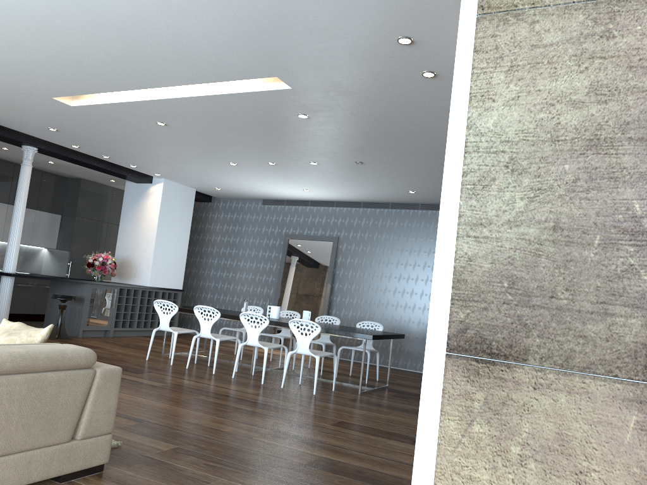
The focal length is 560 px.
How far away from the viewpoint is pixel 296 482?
3349 millimetres

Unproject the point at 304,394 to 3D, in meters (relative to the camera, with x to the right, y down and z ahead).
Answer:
(-0.21, 1.72, 6.35)

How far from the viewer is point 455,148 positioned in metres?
2.49

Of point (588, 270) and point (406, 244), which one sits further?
point (406, 244)

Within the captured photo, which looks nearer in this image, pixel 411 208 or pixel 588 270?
pixel 588 270

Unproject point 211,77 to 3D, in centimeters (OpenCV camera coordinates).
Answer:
(-103, -152, 516)

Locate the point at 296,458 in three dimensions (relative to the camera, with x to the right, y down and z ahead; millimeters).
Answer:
(-185, 1484, 3853)

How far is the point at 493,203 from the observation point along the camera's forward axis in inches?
62.1

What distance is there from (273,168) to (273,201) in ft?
10.2

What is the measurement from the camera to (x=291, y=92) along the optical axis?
5.30 meters

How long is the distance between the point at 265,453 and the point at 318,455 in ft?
1.28

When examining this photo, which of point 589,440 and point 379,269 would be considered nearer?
point 589,440

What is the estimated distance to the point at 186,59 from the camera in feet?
15.7

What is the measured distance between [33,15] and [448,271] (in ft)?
12.5

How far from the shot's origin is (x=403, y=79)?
4705 mm

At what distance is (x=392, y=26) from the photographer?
151 inches

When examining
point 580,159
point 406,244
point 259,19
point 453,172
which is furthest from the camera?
point 406,244

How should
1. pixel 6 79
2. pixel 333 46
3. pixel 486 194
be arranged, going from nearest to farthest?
pixel 486 194
pixel 333 46
pixel 6 79

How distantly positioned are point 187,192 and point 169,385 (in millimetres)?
5970

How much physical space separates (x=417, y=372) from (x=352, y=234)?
281 centimetres

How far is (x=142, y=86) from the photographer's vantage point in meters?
5.60

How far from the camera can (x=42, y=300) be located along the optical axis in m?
11.0

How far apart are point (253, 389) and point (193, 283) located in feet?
21.0
